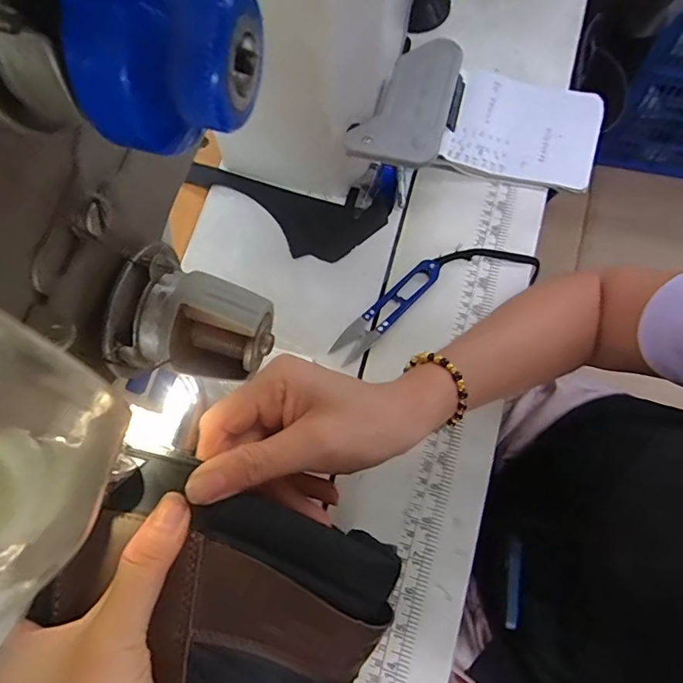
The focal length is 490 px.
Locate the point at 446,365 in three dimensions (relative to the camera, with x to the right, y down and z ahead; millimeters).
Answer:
(60, 14, 282)

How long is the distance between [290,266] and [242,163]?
107 millimetres

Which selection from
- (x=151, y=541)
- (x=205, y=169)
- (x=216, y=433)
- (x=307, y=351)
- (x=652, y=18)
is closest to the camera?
(x=151, y=541)

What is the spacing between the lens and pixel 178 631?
197mm

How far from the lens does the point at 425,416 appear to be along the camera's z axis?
0.251 metres

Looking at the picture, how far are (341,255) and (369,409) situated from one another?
0.790 feet

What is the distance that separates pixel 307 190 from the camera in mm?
462

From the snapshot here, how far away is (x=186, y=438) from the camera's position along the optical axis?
22.8 cm

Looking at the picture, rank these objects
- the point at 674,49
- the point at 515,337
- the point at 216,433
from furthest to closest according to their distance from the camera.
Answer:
the point at 674,49, the point at 515,337, the point at 216,433

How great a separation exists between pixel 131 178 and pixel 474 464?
0.343 meters

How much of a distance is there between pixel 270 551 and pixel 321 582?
0.026m

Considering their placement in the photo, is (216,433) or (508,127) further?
(508,127)

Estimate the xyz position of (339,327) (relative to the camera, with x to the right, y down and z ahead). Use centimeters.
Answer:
(-0.2, -1.2, 43.3)

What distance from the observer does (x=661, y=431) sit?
1.575 feet

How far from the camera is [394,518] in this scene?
38.3 cm

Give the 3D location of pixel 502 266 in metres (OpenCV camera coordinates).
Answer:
(0.141, -0.066, 0.432)

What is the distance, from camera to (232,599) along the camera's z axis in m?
0.206

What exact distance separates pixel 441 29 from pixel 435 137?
0.274m

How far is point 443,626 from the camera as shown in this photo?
1.173ft

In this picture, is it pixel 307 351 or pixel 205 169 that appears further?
pixel 205 169

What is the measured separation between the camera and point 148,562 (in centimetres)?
18.7

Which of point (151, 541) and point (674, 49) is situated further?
point (674, 49)

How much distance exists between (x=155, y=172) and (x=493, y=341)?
26.6 centimetres
